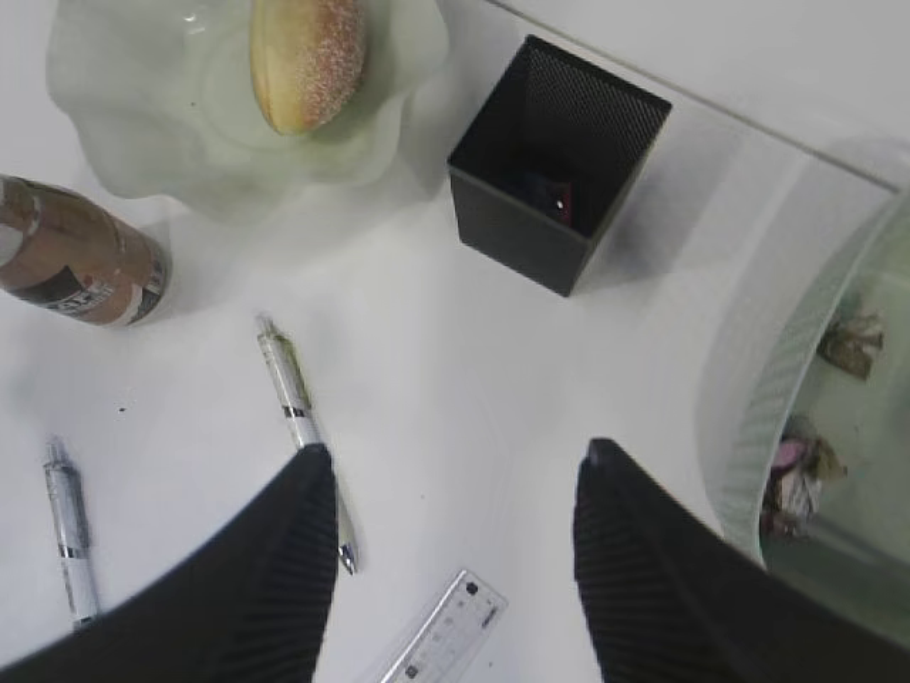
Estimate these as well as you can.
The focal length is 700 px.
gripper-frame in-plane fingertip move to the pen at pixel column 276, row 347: left 9 cm, down 10 cm
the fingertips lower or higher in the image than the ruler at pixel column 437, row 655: higher
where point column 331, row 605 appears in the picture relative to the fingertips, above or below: below
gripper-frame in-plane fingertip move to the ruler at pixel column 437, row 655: left 1 cm, down 23 cm
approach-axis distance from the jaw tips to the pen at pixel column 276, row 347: 25 cm
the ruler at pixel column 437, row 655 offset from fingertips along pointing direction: 15 cm
